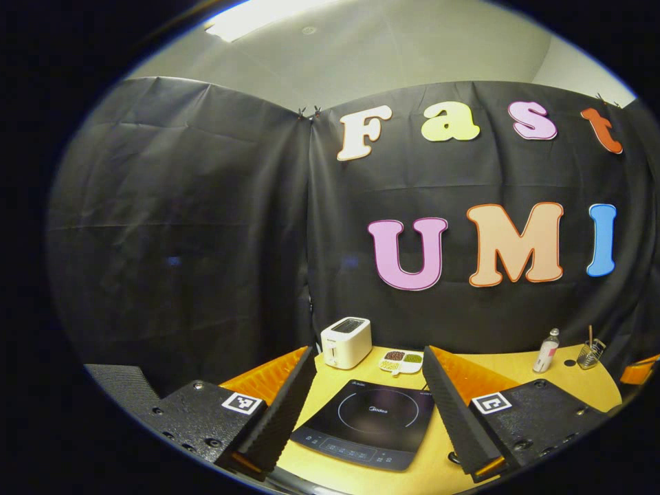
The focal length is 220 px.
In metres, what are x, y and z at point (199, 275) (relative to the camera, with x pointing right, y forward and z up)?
(-0.469, 0.680, -0.107)

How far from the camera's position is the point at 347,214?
92.2 centimetres

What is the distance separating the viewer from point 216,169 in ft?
2.40

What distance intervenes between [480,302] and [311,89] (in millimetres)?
1600

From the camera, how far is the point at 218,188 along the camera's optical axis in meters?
0.75

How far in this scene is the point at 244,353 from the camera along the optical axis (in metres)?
0.76

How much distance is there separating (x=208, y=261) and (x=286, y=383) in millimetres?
742

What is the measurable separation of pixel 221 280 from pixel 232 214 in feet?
0.93

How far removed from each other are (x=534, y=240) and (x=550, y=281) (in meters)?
0.18

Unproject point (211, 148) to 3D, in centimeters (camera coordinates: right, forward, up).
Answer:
(-49.5, 70.5, 44.0)

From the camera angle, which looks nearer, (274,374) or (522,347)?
(274,374)

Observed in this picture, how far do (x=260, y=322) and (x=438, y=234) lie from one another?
793 millimetres

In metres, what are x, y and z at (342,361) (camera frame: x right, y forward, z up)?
(0.025, 0.678, -0.456)

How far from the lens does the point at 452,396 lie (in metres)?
0.07

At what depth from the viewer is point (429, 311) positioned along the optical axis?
28.38 inches

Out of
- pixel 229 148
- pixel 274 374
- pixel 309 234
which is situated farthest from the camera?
pixel 309 234

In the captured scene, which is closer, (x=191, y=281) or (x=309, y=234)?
(x=191, y=281)

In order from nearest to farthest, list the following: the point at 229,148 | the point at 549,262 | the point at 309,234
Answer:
the point at 549,262, the point at 229,148, the point at 309,234

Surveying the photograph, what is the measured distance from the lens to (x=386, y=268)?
0.81 m

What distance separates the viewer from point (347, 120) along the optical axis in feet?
3.08

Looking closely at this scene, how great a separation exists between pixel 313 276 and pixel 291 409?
0.96 meters

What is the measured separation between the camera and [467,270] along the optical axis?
2.057 feet
